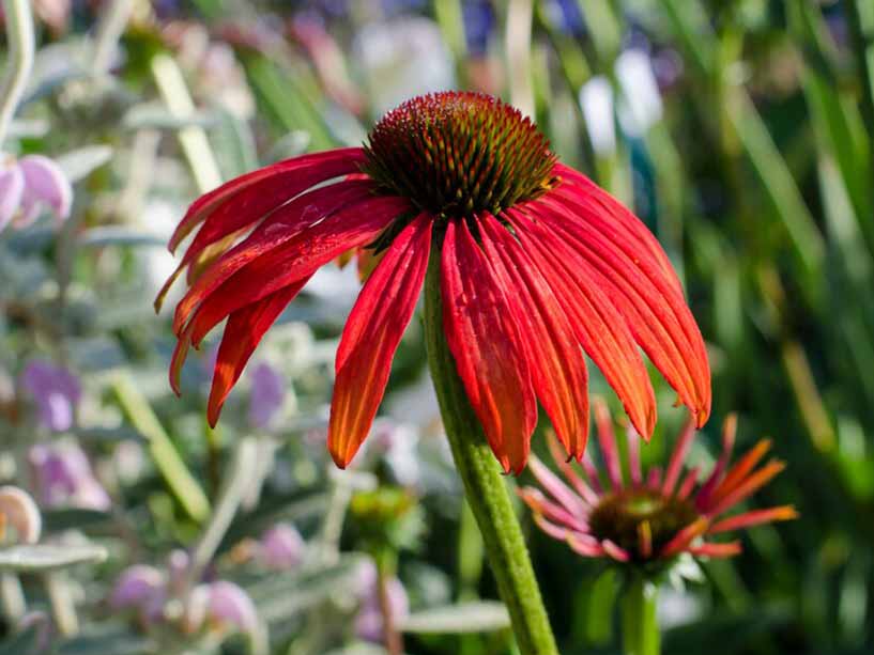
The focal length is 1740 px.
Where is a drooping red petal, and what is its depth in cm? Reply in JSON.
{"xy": [376, 339], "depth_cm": 28.1}
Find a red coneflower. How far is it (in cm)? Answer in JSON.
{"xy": [492, 271], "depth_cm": 28.5}
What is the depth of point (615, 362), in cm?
28.2
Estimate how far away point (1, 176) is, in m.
0.360
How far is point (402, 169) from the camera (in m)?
0.312
